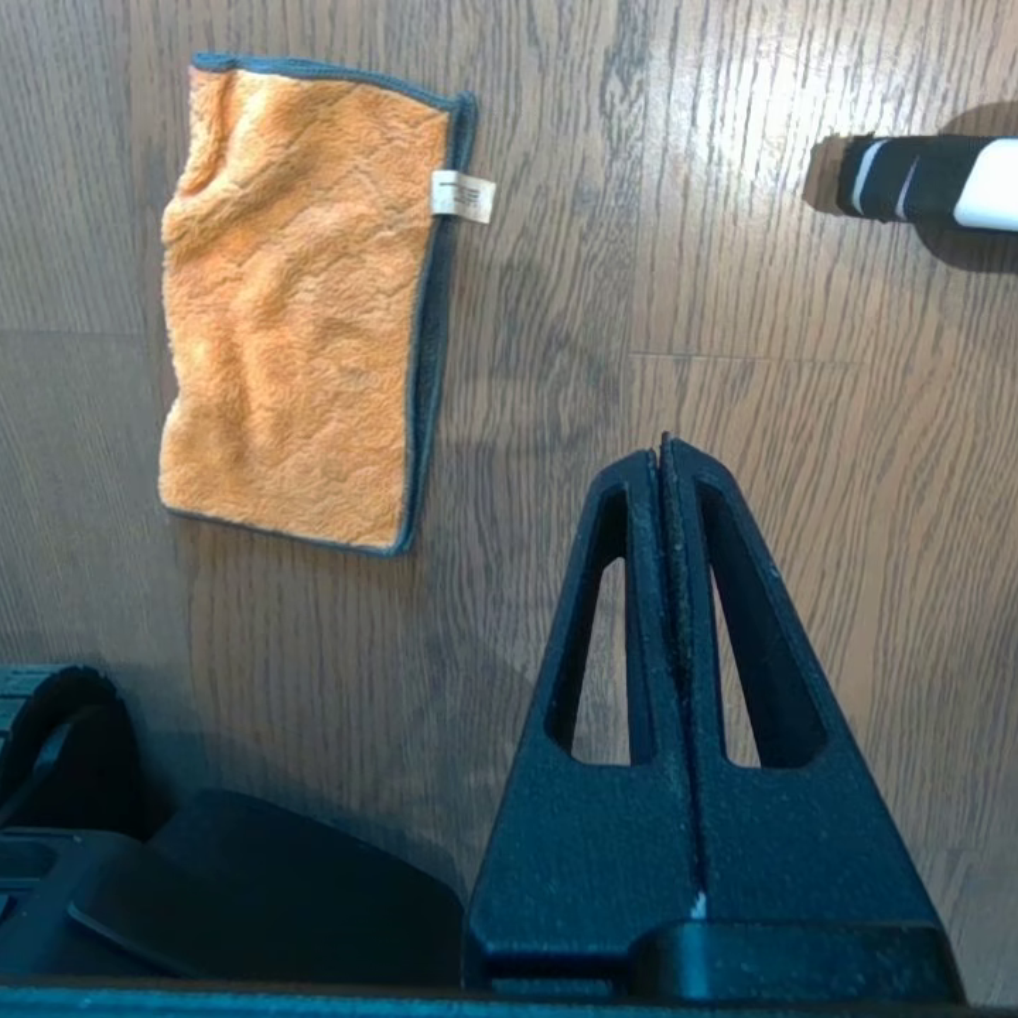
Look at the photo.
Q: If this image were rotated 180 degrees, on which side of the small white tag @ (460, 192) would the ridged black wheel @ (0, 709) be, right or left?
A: Right
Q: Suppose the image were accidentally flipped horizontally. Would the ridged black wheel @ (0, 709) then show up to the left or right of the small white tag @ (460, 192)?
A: Right
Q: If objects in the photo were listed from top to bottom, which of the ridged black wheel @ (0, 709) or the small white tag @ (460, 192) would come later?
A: The ridged black wheel
